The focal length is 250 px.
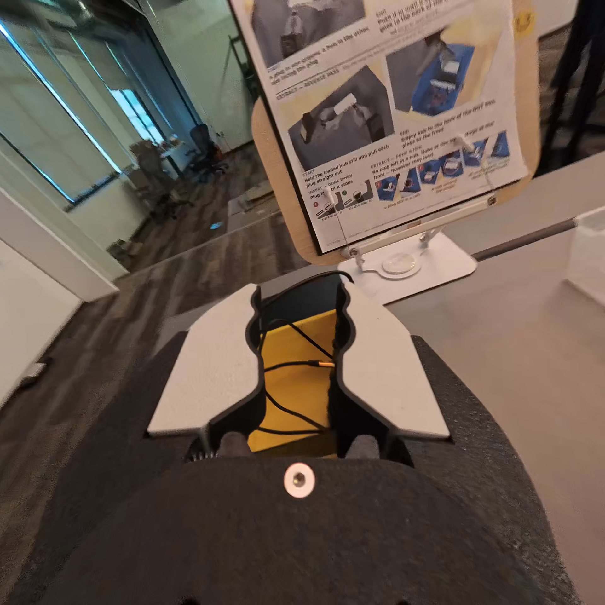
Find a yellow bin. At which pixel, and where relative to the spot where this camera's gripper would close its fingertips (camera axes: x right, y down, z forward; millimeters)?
[294, 386], offset (-11, 142, 261)

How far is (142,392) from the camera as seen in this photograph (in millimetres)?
70

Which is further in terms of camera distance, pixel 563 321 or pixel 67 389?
pixel 67 389

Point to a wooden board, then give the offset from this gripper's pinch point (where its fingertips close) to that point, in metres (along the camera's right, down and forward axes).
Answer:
(527, 120), offset (0.281, -0.219, 0.172)

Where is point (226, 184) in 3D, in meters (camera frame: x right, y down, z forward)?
(-1.338, -2.089, 4.481)

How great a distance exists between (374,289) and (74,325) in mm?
3285

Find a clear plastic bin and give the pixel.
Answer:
(589, 262)

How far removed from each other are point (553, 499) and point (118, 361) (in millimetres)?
2318

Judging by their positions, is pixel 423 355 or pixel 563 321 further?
pixel 563 321

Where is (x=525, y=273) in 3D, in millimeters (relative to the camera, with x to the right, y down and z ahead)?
(356, -45, 405)

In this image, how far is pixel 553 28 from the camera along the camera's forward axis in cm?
353.7

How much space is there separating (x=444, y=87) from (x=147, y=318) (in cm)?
243.5

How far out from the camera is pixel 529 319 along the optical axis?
1.163 ft

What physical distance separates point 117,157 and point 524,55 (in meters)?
6.019

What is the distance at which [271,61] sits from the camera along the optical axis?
298 mm

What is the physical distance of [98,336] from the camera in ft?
7.411

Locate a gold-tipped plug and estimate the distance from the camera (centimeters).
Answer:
(324, 363), 30.6 centimeters

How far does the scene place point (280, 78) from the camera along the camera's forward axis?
30.1 cm

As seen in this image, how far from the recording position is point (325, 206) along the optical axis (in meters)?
0.353

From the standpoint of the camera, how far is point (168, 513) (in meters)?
0.045

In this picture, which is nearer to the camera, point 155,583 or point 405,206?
point 155,583
